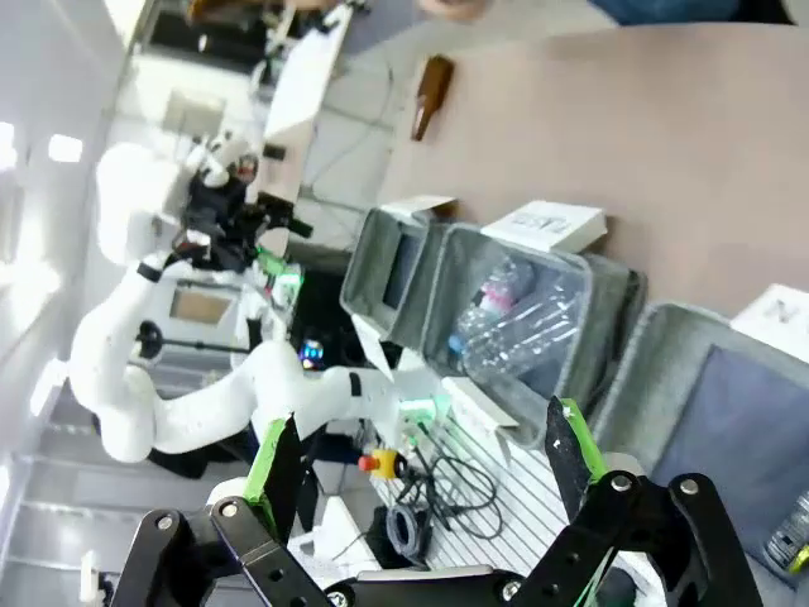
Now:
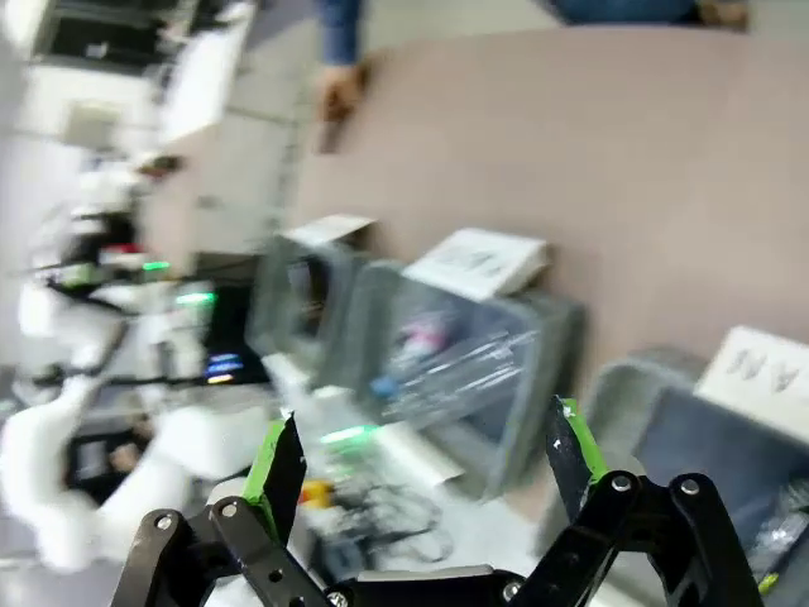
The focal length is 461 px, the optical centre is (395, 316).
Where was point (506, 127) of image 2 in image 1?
[578, 113]
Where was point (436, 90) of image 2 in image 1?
[519, 83]
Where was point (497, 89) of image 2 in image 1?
[571, 81]
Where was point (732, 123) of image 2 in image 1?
[769, 104]
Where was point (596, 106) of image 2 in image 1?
[654, 94]
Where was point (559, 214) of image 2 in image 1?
[621, 188]
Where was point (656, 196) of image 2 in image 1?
[704, 170]
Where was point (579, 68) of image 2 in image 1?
[640, 61]
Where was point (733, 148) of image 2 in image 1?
[770, 126]
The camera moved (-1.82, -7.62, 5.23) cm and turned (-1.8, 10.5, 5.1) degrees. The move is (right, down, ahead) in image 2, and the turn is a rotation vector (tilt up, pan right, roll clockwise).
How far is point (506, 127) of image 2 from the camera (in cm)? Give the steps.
Match in image 1: (578, 113)
Lens distortion: too large to triangulate
Depth by eye ≈ 52.2 cm
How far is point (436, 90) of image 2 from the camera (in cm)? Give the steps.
Match in image 1: (519, 83)
Lens distortion: too large to triangulate
Depth by eye ≈ 61.4 cm
